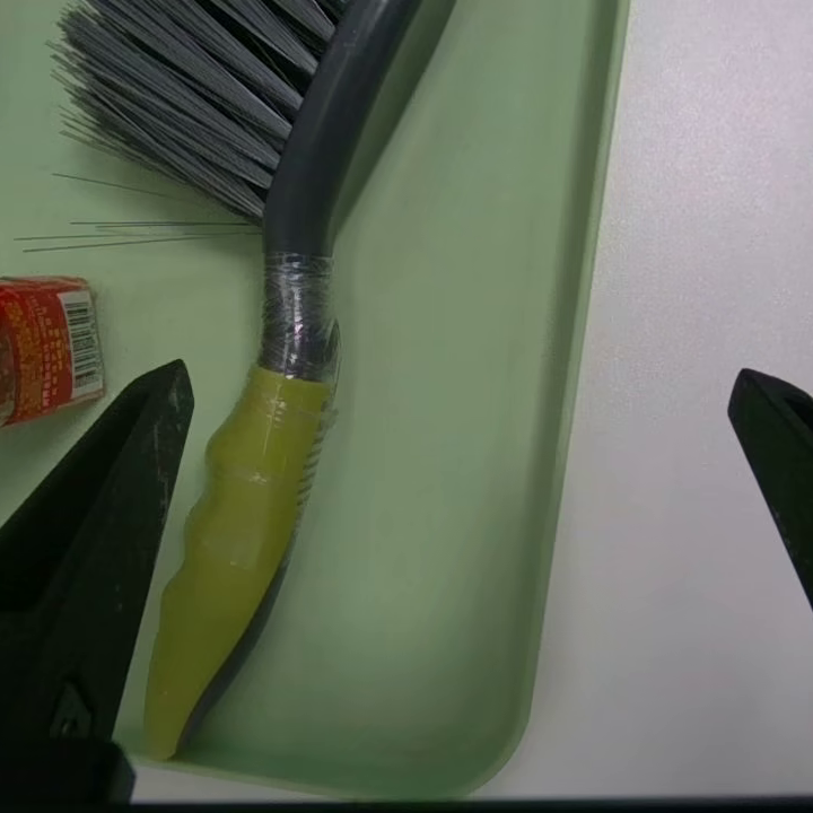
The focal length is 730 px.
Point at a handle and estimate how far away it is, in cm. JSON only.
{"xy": [262, 447], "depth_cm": 17.9}
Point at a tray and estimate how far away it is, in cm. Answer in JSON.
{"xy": [373, 707], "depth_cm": 21.4}
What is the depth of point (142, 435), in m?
0.10
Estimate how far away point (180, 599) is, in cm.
19.1
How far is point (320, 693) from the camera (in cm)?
21.5
